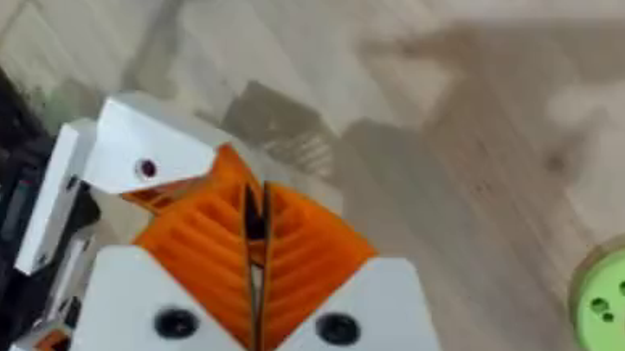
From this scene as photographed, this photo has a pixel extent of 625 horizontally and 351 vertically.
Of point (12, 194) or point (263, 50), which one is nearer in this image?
point (12, 194)

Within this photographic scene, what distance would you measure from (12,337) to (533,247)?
1.029ft

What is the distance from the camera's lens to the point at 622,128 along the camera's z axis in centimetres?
37.3

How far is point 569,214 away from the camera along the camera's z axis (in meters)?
0.389

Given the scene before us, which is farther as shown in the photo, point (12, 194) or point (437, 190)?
point (437, 190)

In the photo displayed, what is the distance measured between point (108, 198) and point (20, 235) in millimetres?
212

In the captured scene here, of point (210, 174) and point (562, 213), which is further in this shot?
point (562, 213)

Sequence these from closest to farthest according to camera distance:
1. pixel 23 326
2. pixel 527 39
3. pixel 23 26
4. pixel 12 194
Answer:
pixel 12 194 < pixel 23 326 < pixel 527 39 < pixel 23 26

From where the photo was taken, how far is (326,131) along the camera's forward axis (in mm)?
408

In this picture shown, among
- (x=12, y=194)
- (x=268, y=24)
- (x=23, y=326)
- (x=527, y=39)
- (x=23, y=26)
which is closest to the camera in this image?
(x=12, y=194)

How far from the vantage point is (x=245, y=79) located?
412 millimetres

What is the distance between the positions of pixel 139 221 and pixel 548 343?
0.989ft

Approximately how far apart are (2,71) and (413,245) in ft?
1.131

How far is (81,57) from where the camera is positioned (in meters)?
0.434

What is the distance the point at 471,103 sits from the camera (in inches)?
15.21

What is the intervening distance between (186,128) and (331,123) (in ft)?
0.564

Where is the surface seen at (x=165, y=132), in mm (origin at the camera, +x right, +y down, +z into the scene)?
(-61, -18, 239)

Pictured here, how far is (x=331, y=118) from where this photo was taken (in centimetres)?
40.6

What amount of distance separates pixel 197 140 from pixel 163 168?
0.019 metres

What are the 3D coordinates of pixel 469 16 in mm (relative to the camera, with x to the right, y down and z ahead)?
(96, -98, 376)

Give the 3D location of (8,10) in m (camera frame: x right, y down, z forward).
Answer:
(-0.239, -0.131, 0.439)

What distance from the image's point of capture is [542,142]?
15.08 inches

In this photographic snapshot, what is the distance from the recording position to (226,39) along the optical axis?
1.343 ft
